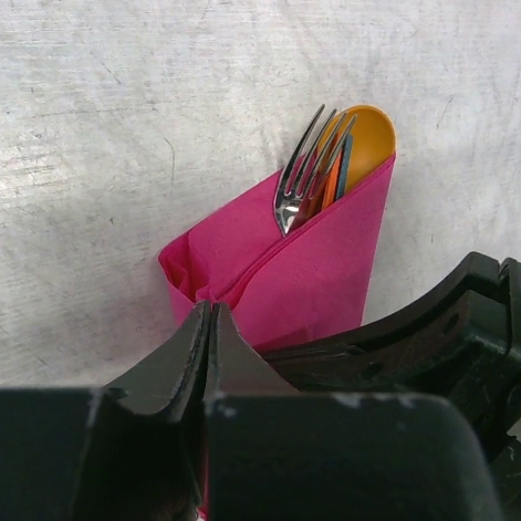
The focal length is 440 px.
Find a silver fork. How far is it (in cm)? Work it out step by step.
Position in the image: (300, 180)
Endpoints: (289, 161), (325, 178)
Size in pixels = √((325 - 289)² + (178 - 161)²) = 40 px
Real size ≈ 2.1 cm
Distance from the camera = focal length · real size / size in pixels = 440 · 2.1 / 40 = 23.1 cm
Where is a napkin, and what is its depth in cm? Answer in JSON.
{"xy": [294, 289], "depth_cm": 21.6}
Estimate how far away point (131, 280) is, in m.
0.193
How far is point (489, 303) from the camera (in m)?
0.129
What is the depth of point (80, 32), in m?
0.174
